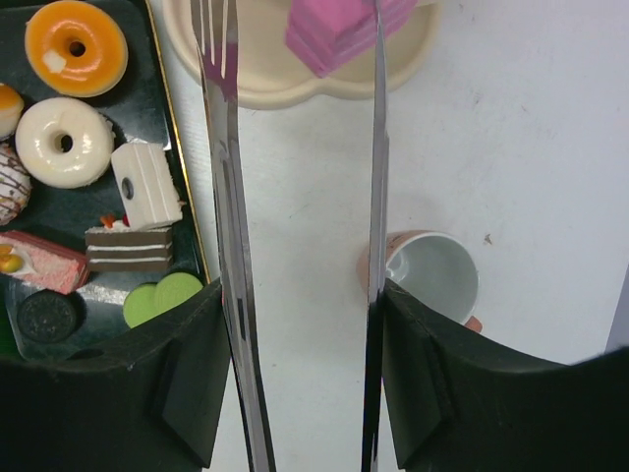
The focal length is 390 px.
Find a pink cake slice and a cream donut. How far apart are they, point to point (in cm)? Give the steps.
Pink cake slice: pixel (60, 267), depth: about 29.7 cm
Cream donut: pixel (64, 140), depth: about 31.4 cm
Difference in the image plane: about 10.4 cm
Depth difference = 31.4 - 29.7 = 1.7 cm
Straight-line distance = sqrt(difference in the image plane^2 + depth difference^2) = sqrt(10.4^2 + 1.7^2) = 10.5 cm
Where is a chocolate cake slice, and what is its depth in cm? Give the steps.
Position in the image: (119, 248)
Edges: (88, 247), (172, 245)
Apparent span = sqrt((172 - 88)^2 + (247 - 245)^2) = 84 px
True span: about 6.5 cm
Depth = focal length * true span / apparent span = 390 * 6.5 / 84 = 30.2 cm
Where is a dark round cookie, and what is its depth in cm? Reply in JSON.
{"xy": [46, 315], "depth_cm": 31.7}
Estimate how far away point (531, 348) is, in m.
0.42
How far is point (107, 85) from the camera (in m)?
0.30
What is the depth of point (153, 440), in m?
0.07
